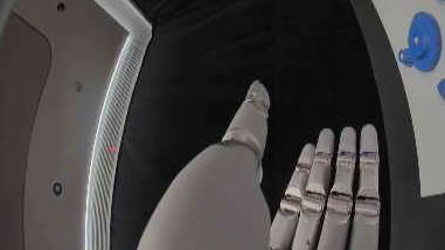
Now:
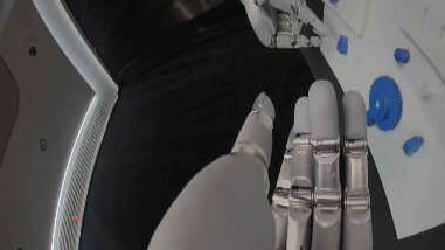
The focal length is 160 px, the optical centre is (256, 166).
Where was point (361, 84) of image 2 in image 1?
[401, 19]
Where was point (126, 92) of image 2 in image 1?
[161, 29]
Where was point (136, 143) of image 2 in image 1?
[171, 76]
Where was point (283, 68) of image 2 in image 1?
[324, 4]
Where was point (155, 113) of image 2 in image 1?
[190, 47]
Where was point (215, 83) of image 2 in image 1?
[252, 16]
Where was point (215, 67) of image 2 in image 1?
out of view
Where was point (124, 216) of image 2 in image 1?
[158, 145]
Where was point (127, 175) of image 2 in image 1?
[162, 107]
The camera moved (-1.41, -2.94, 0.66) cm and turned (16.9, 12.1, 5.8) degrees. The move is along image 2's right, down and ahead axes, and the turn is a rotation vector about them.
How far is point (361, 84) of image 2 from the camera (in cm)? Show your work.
Match in image 1: (401, 19)
Lens distortion: too large to triangulate
Estimated depth ~ 22.5 cm
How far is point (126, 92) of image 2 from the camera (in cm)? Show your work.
Match in image 1: (161, 29)
Lens distortion: too large to triangulate
Estimated depth ~ 119.7 cm
